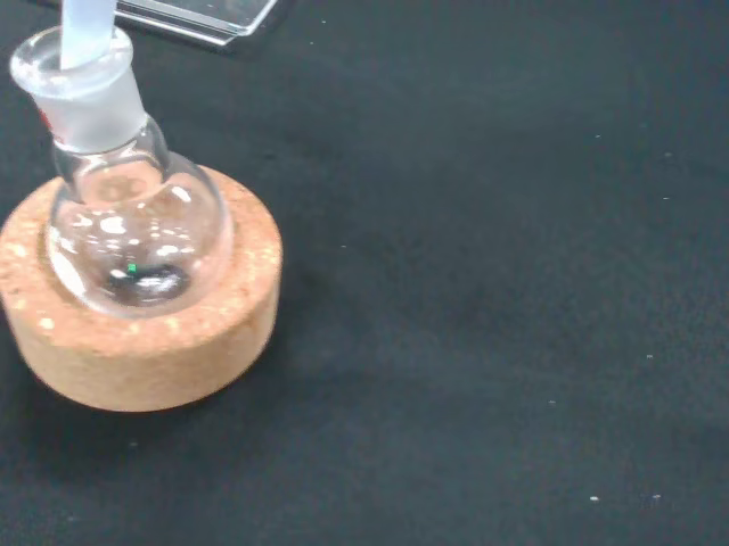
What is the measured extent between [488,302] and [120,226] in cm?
12.9

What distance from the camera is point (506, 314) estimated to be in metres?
0.245

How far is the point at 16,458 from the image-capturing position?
0.183 metres

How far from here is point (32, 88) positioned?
14.8 cm

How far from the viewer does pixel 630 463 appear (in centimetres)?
21.4

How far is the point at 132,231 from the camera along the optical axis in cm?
17.6

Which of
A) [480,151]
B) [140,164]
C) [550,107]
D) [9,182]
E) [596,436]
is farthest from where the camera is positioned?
[550,107]

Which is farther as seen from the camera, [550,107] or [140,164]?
[550,107]

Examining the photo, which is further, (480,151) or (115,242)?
(480,151)

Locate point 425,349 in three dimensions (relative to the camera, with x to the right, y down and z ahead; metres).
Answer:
(0.019, 0.025, 0.229)

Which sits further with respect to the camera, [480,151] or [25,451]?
[480,151]

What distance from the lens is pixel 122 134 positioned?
16.3 cm

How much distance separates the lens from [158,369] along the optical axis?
0.182m

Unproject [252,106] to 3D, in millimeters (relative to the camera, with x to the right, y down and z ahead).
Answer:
(-50, -73, 301)

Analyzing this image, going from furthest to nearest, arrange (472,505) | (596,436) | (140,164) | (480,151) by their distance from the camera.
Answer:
(480,151) → (596,436) → (472,505) → (140,164)

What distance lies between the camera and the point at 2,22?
31.1cm

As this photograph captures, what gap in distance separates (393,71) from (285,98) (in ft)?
0.199

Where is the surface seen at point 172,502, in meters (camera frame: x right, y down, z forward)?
(-0.051, 0.059, 0.182)

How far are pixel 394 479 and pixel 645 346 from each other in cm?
10.8

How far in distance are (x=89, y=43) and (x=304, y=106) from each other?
16.4 cm

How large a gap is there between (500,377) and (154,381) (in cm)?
10.8

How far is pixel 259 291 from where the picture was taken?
19.3 centimetres

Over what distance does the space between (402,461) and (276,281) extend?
64 millimetres
